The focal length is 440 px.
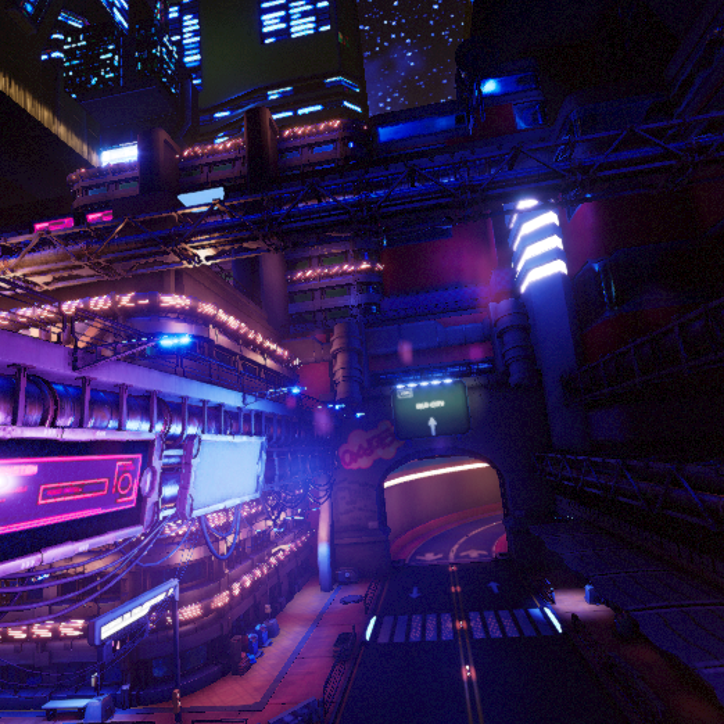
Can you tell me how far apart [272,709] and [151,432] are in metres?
17.2

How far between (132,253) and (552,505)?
131 ft

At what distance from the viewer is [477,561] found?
4523 cm

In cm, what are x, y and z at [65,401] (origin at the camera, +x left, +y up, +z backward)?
(781, -106, -1184)

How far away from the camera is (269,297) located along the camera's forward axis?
52956 mm

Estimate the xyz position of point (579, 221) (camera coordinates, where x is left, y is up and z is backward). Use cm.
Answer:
(-1883, 1214, -3866)

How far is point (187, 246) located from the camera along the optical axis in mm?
23487

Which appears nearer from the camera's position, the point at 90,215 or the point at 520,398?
the point at 520,398

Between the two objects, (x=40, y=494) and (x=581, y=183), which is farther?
(x=581, y=183)

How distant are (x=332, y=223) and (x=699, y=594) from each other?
2286 centimetres

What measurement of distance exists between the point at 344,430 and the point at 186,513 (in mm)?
30648

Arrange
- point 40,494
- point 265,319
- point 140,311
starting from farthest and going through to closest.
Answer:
point 265,319
point 140,311
point 40,494

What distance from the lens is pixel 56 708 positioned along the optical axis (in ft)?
74.8

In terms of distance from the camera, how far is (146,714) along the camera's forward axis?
22421 mm

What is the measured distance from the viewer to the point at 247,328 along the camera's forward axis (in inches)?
1400

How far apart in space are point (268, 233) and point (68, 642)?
2516 centimetres

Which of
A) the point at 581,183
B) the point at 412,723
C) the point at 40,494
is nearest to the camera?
the point at 40,494

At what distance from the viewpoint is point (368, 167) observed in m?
55.6

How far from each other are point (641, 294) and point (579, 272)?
6466 mm

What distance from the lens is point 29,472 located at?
9920 millimetres

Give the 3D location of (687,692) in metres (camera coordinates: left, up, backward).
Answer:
(-14.91, -15.17, -19.40)

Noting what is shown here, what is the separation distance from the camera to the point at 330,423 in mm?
40690

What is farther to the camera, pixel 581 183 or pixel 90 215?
pixel 90 215
